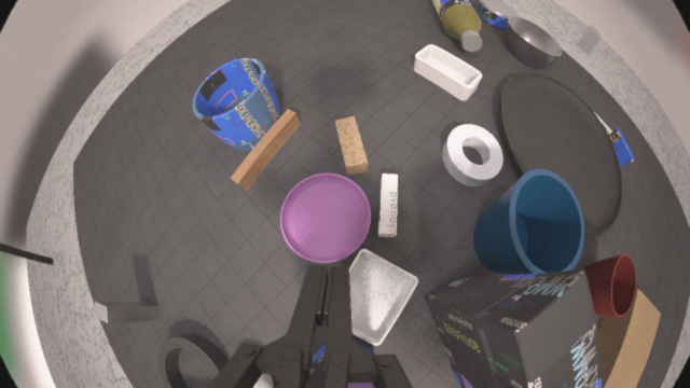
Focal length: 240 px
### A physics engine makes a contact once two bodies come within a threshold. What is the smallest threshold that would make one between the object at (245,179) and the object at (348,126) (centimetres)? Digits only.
4

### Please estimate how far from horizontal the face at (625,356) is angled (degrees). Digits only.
1

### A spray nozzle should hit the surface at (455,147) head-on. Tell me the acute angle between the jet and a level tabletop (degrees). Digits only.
90

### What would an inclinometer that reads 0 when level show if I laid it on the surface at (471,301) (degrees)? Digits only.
90

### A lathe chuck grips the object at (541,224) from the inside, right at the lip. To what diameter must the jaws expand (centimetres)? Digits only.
7

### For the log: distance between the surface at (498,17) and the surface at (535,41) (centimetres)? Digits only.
8

